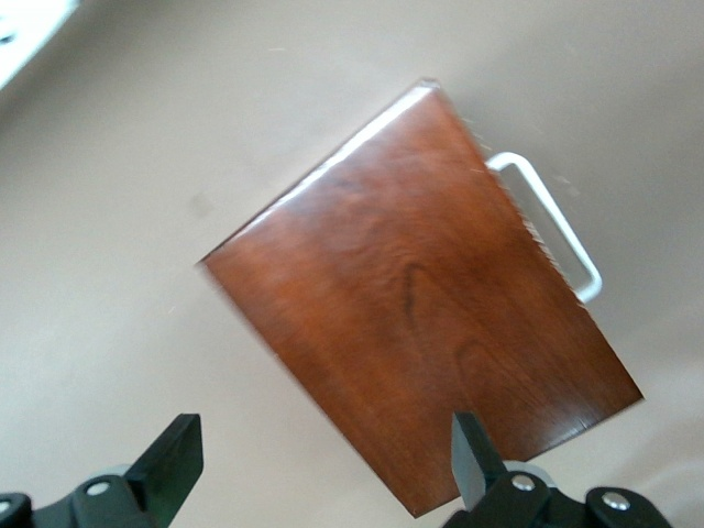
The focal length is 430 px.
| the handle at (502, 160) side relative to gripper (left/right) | right |
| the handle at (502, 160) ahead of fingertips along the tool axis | 22.7 centimeters |
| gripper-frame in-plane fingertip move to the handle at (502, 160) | right 14.0 centimeters / up 14.0 centimeters |
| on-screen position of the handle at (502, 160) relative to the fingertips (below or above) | above |
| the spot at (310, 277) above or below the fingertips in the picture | above |
